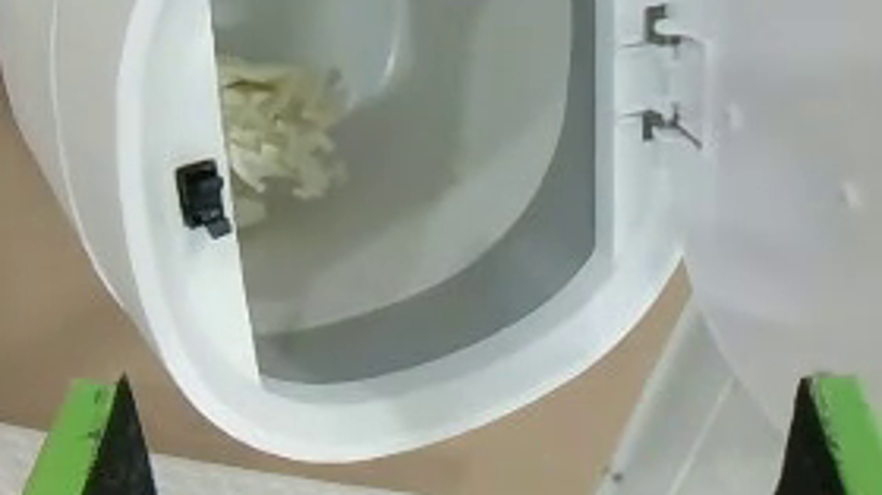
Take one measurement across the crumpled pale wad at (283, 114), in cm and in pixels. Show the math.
Actual size ≈ 4.1 cm
Endpoints: (279, 65), (292, 197)
Size in pixels = sqrt((292 - 279)^2 + (197 - 65)^2) = 133 px
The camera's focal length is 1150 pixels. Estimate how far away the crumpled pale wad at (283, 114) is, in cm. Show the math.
Distance from the camera = focal length * actual size / size in pixels = 1150 * 4.1 / 133 = 35.5 cm
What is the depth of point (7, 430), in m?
0.31
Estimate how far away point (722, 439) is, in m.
1.54
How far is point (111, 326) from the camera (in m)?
0.33
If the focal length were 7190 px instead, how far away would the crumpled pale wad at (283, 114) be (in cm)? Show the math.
Distance from the camera = focal length * actual size / size in pixels = 7190 * 4.1 / 133 = 221.6 cm
